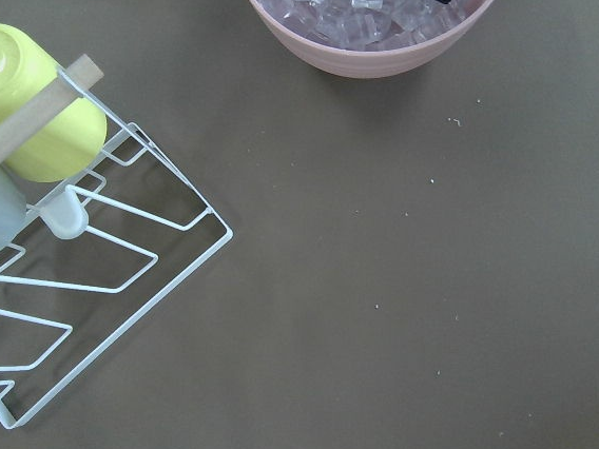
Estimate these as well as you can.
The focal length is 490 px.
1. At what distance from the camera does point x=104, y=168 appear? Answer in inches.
About 16.6 in.
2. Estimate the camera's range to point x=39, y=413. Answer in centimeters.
About 38.6 cm.
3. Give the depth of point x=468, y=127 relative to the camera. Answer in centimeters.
About 40.2 cm.
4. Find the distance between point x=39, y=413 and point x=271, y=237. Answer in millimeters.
About 228 mm.
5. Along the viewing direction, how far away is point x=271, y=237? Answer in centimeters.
About 39.8 cm.
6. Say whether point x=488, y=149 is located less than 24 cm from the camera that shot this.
No.
